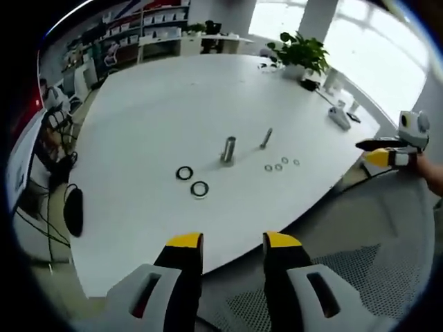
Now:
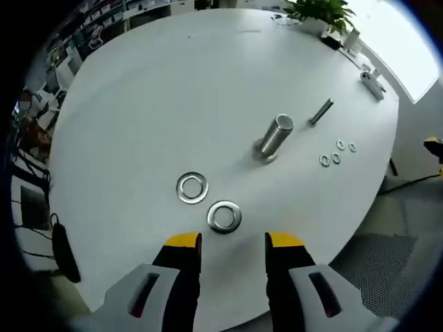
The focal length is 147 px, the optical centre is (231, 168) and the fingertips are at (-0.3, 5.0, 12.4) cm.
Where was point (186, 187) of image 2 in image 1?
[182, 173]
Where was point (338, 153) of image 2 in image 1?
[281, 165]
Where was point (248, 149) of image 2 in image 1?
[217, 157]
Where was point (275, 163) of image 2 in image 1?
[233, 166]
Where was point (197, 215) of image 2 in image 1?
[186, 187]
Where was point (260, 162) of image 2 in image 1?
[224, 165]
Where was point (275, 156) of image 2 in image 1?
[233, 162]
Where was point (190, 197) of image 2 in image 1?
[183, 178]
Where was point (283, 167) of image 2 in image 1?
[238, 169]
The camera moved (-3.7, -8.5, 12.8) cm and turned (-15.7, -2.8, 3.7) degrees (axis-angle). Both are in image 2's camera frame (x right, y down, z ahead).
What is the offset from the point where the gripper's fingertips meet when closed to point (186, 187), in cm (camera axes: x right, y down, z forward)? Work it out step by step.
In image 1: (182, 173)
Lens distortion: small
With the camera's turn undone = (182, 173) rotated by (15.7, 2.8, -3.7) degrees = (188, 135)
Disparity in y = 135 - 187 = -52 px
Pixels from centre = 135 - 168 = -33 px
Depth = (focal length × move down - pixels from centre × move ahead) / disparity = (147 × (-8.5) - (-33) × 12.8) / (-52) = (-1249.5 - (-422.4)) / (-52) = -827.1 / (-52) = 15.9 cm
Right of the camera = (x - centre x) × depth / focal length = (186 - 231) × 15.9 / 147 = -4.9 cm
Down from the camera = (y - centre y) × depth / focal length = (187 - 168) × 15.9 / 147 = 2.1 cm
Offset = (right, down, depth) - fingertips = (-4.9, 2.1, 15.9) - (-0.3, 5.0, 12.4) = (-4.6, -2.9, 3.5) cm
Would the fingertips close on that exact spot? no
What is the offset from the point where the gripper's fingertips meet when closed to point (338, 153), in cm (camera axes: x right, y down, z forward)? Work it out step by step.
In image 1: (281, 165)
Lens distortion: too large to triangulate
Estimated depth ≈ 19.2 cm
Right of the camera ≈ 17.4 cm
Down from the camera ≈ -2.5 cm
Offset = (right, down, depth) - fingertips = (17.4, -2.5, 19.2) - (-0.3, 5.0, 12.4) = (17.7, -7.5, 6.8) cm
Would the fingertips close on that exact spot? no
